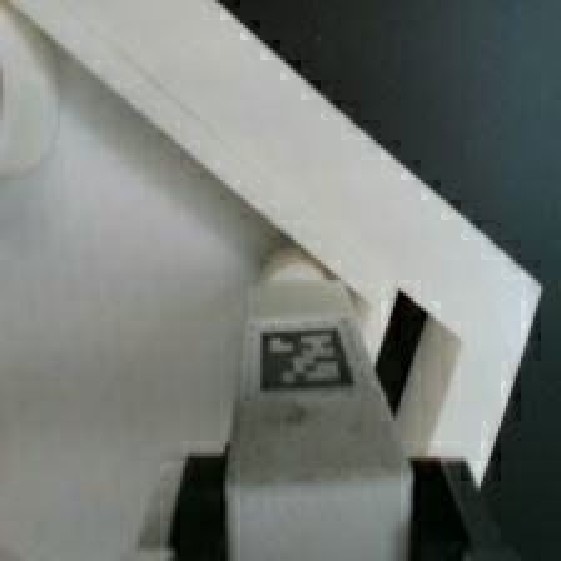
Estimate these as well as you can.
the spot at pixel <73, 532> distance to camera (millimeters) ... 163
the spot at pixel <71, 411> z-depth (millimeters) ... 158
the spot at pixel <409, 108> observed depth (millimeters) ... 147
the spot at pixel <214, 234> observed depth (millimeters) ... 149
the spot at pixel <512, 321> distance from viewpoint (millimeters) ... 125
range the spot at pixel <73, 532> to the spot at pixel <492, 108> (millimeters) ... 190
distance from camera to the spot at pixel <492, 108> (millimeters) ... 148
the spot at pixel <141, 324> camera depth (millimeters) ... 153
